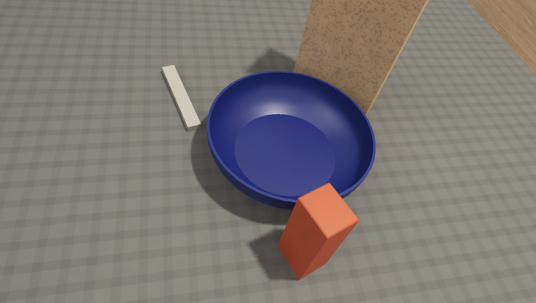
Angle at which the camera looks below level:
52°
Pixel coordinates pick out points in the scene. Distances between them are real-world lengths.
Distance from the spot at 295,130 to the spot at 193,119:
106 mm
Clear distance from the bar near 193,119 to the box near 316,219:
144 mm
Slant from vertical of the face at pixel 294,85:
18°
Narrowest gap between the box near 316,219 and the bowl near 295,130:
5 mm
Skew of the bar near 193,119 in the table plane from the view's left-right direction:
65°
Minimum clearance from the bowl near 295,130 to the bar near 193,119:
23 mm
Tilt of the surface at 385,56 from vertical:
0°
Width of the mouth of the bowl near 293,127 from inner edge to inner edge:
151 mm
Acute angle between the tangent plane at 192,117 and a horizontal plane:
0°
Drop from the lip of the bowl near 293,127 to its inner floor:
37 mm
